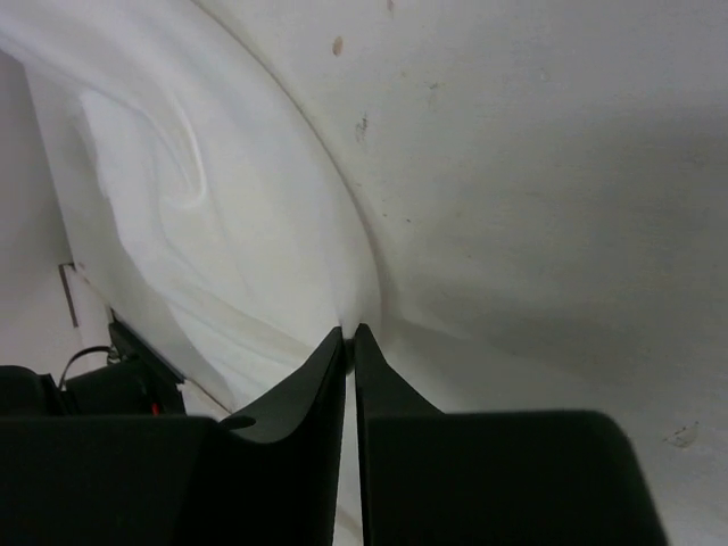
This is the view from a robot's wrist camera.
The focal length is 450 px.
> State how much farther from the camera the spot at pixel <149, 66> is than the spot at pixel <706, 40>. Give it in inches.
Around 5.5 inches.
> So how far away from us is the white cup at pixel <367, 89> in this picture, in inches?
No white cup in view, so I can't say.
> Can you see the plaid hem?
No.
> Could you tell me how far apart the spot at pixel <82, 482> and the spot at pixel <221, 100> really are, in inches?
Around 7.4 inches.
> Which is closest to the camera between the spot at pixel <676, 396> and the white fabric at pixel <193, 229>?
The spot at pixel <676, 396>.
